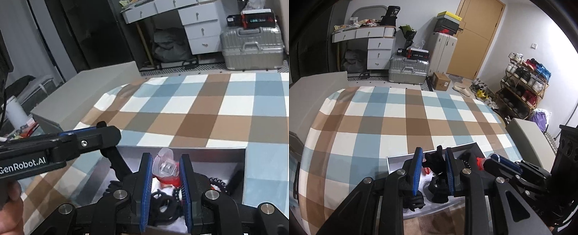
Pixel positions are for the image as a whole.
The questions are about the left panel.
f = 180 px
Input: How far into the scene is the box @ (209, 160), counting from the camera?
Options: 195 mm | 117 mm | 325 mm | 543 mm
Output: 195 mm
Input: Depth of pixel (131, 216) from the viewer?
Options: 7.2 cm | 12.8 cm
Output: 7.2 cm
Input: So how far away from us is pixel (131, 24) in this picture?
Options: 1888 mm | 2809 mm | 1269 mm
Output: 1888 mm
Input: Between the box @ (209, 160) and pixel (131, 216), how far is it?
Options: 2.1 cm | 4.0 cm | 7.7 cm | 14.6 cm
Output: 14.6 cm
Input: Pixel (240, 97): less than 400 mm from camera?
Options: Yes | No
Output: Yes
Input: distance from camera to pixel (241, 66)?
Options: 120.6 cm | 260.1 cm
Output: 120.6 cm
